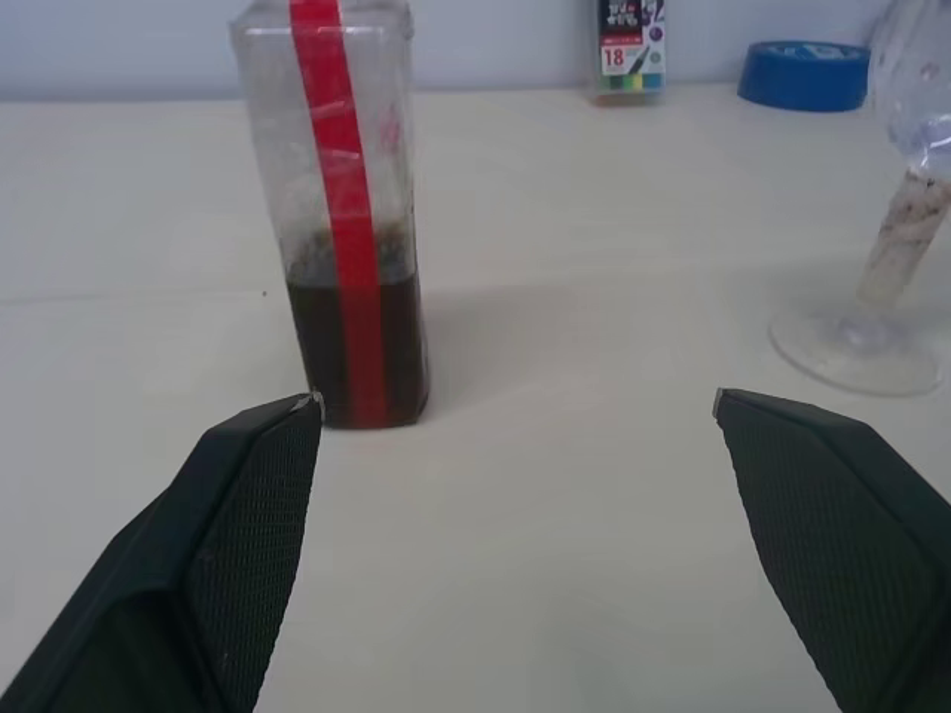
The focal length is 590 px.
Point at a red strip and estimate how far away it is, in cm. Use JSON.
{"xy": [367, 345], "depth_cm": 19.3}
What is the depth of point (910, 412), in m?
0.22
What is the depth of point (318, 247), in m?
0.17
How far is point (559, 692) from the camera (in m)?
0.14
